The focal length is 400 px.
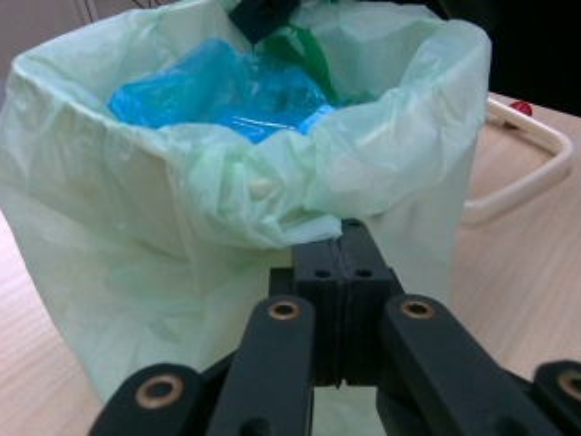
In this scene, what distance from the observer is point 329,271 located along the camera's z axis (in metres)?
0.083

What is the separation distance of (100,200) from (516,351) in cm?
22.2

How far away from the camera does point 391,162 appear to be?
106mm

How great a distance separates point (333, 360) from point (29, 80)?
0.137m

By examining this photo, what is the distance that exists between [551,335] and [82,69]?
0.283 meters

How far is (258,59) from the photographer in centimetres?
23.8

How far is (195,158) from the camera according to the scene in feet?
0.299

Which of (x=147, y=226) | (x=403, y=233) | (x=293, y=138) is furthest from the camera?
(x=403, y=233)

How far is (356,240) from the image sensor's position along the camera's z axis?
9.5 cm

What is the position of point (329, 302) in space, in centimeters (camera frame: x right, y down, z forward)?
(0.8, 1.7, 8.1)

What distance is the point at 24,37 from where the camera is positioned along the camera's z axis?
1.369 metres

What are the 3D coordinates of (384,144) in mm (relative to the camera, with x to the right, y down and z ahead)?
(25, -19, 104)

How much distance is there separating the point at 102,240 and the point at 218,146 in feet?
0.271

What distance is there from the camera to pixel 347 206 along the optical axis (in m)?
0.104

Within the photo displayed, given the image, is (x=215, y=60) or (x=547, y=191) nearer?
(x=215, y=60)

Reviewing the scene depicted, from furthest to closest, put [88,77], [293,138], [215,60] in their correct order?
[215,60] > [88,77] > [293,138]

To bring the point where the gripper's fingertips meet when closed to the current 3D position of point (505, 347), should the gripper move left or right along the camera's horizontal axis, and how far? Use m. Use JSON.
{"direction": "right", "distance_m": 0.110}

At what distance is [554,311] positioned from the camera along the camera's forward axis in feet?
0.775

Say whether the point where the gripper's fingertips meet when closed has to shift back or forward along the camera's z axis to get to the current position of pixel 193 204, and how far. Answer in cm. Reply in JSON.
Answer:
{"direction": "back", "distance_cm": 2.2}

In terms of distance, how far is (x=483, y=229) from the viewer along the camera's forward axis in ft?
0.949

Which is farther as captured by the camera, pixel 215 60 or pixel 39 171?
pixel 215 60

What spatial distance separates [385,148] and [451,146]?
0.041 m

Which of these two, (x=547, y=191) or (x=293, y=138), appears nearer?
(x=293, y=138)

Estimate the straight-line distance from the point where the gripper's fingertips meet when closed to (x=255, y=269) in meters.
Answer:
0.023

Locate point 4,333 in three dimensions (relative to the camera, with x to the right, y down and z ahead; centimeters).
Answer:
(-16.9, 6.8, 23.2)

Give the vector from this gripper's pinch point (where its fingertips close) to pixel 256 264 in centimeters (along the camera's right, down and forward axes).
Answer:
(-2.0, 0.6, 0.1)

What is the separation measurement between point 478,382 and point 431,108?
0.294 ft
